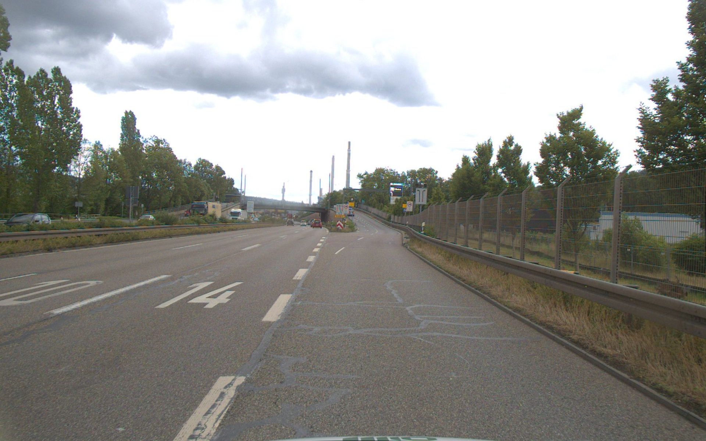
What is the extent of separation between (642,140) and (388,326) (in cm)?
709

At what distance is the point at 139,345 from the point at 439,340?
3.59m

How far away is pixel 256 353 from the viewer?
6.51m

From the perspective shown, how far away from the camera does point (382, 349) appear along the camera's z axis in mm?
6754

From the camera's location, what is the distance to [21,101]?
71.2m

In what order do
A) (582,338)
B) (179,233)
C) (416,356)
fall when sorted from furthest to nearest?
1. (179,233)
2. (582,338)
3. (416,356)

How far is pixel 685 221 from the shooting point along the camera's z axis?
7.65m

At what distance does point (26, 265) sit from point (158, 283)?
6.81 m

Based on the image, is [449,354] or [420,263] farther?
[420,263]

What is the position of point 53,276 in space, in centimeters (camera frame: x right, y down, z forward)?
(-753, 139, 1461)

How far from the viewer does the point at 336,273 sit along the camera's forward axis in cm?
1611

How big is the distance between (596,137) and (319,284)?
33.2ft

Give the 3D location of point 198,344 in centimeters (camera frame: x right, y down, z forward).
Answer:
(-185, 140, 685)

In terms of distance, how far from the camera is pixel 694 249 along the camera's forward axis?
291 inches

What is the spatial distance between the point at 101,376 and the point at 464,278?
10119mm

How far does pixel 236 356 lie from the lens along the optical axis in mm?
6333

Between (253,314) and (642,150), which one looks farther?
(642,150)

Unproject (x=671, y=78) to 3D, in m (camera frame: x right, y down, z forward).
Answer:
(5.89, -2.48, 11.19)

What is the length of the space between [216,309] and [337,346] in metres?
3.19

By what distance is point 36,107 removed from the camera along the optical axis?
73358 millimetres

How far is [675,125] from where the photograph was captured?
10607 mm

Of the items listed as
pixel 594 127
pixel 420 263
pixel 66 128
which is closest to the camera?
pixel 594 127

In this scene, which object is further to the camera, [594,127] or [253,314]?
[594,127]
